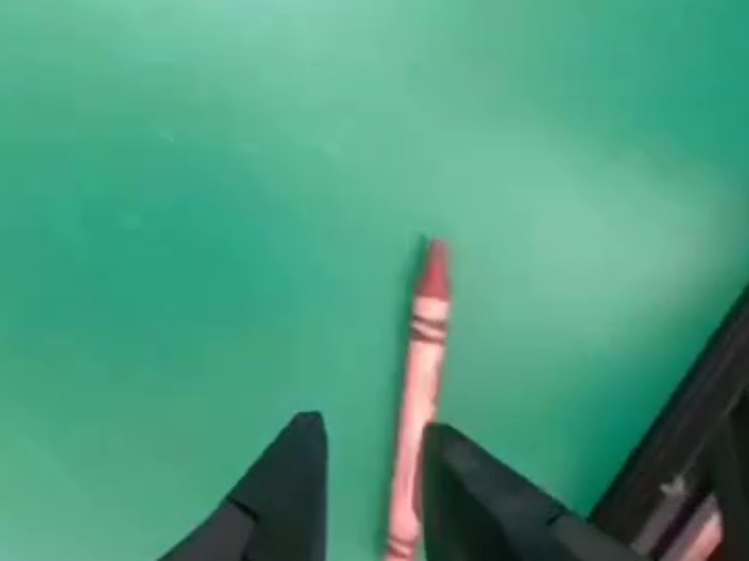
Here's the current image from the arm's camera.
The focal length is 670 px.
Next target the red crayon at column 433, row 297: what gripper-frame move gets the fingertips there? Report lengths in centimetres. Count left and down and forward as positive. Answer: -1.7, -1.2, 4.6
